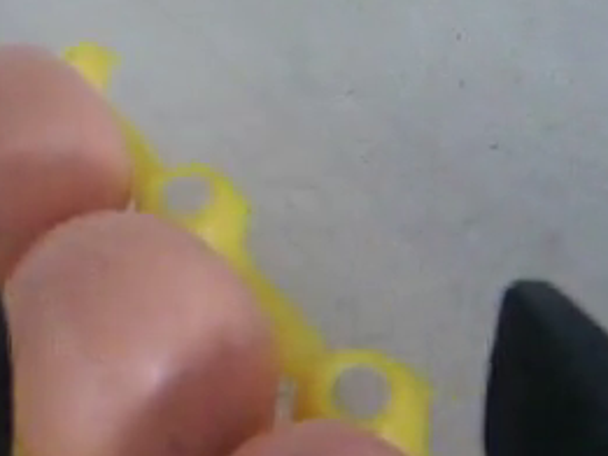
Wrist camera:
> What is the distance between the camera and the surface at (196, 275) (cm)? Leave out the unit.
17.4
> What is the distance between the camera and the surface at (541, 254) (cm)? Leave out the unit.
24.3
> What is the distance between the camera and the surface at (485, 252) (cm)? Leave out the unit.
24.4
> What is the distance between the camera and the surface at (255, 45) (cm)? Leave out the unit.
27.8
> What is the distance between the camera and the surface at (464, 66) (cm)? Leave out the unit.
26.7
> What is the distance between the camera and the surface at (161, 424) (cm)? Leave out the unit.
17.0
